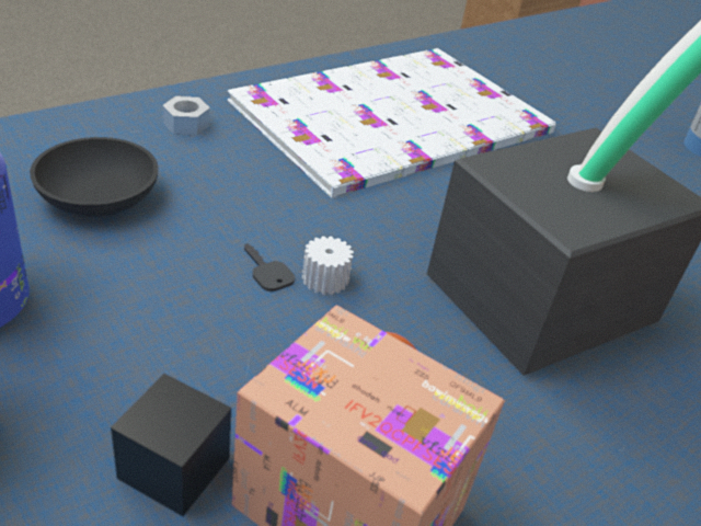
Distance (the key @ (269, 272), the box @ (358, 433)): 20.5 cm
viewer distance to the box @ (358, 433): 29.5 cm
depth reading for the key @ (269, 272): 48.3 cm
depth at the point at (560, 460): 40.1 cm
